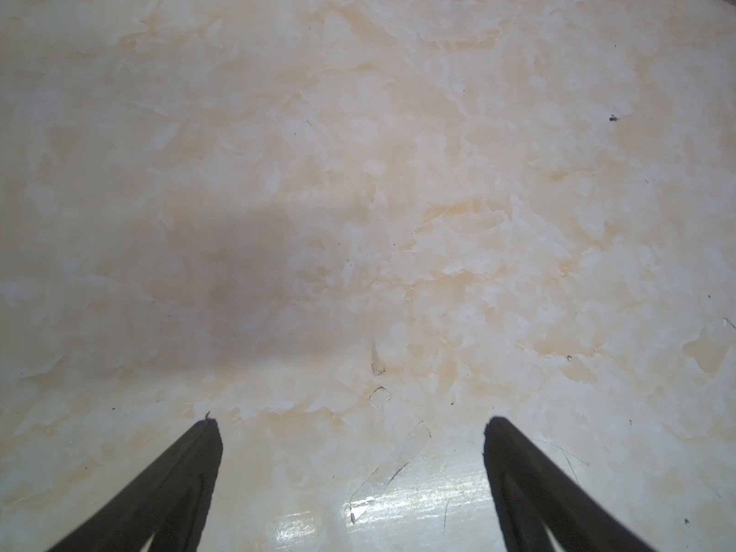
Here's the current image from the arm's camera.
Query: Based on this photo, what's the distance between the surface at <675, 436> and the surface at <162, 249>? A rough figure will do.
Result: Around 15 inches.
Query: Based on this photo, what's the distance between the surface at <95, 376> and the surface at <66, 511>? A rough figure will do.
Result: Around 3 inches.
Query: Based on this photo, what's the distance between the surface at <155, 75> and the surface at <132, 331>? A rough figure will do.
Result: Around 7 inches.
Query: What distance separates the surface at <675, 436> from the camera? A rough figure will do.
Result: Around 9 inches.
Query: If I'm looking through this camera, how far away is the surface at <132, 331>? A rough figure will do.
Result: Around 7 inches.
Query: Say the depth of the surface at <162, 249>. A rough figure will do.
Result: Around 8 inches.
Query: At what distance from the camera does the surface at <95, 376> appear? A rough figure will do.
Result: Around 7 inches.
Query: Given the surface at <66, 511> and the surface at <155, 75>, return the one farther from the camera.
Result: The surface at <155, 75>.
